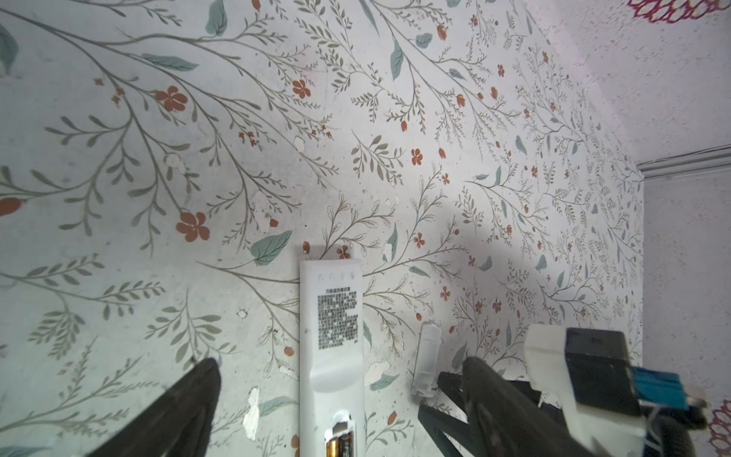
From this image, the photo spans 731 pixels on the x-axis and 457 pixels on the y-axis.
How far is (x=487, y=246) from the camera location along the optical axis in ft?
1.01

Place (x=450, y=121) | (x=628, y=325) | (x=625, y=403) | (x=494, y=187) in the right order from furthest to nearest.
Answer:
(x=628, y=325), (x=494, y=187), (x=450, y=121), (x=625, y=403)

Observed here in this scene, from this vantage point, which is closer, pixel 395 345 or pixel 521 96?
pixel 395 345

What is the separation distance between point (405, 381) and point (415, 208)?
0.501 ft

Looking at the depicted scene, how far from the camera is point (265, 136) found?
187 millimetres

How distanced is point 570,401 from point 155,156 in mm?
275

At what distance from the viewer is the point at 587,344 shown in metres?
0.14

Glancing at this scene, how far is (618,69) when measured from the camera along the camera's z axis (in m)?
0.49

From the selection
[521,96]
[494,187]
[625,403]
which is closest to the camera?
[625,403]

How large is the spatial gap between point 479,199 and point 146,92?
32.3cm

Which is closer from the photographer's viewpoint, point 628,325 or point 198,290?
point 198,290

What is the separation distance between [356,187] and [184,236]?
0.13 m

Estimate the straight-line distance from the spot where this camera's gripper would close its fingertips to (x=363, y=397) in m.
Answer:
0.12

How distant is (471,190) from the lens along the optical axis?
0.985ft

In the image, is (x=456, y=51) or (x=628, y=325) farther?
(x=628, y=325)

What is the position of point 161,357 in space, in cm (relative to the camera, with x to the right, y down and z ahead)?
(-10.6, 7.2, 14.9)

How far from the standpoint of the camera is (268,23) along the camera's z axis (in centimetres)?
19.4

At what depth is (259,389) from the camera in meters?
0.17

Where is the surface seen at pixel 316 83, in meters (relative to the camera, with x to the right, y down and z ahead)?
(-0.022, -0.110, 0.211)

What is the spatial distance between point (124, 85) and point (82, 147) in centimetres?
4.1

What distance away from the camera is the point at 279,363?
18.2 centimetres

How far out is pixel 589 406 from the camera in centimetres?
13.9

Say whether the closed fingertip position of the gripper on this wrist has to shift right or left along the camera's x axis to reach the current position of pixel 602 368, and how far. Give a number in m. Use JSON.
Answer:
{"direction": "right", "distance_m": 0.134}

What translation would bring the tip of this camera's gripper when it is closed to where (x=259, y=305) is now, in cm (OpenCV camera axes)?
(-5.8, 0.1, 8.4)

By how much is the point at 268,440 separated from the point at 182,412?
5.67 inches

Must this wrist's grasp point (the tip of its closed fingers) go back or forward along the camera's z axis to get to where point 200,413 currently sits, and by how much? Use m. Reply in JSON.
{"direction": "back", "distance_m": 0.021}

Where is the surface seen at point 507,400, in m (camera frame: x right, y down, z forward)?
(0.047, 0.047, 0.074)
